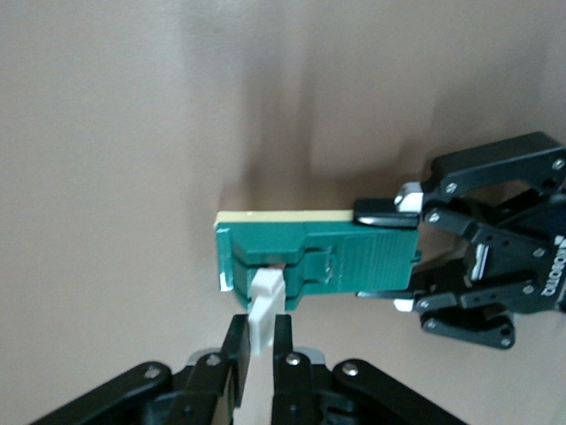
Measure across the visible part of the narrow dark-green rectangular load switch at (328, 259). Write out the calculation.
Actual size ≈ 12.1 cm
Edges: (218, 261), (419, 258)
Size in pixels = √((419 - 218)² + (261 - 258)²) = 201 px
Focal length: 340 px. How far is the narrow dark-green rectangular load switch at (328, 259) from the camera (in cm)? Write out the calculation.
Distance = focal length × actual size / size in pixels = 340 × 12.1 / 201 = 20.5 cm
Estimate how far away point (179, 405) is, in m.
0.089
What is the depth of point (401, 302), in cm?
22.5
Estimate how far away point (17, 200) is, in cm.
20.5
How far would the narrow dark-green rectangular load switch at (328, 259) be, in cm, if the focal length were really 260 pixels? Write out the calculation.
Distance = focal length × actual size / size in pixels = 260 × 12.1 / 201 = 15.7 cm
